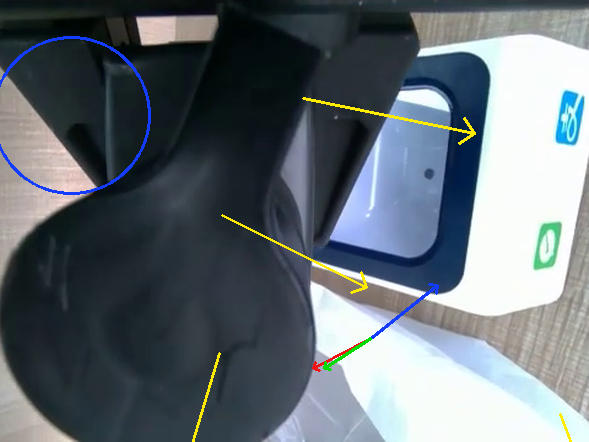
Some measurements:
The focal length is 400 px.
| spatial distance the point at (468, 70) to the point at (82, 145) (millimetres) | 124 |
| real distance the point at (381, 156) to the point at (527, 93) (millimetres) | 55 |
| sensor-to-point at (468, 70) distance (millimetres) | 140 |
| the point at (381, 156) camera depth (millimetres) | 168 |
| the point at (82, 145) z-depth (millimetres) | 83 |
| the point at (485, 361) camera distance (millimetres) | 180 |
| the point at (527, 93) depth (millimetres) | 135 |
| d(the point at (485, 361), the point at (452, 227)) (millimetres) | 73 |
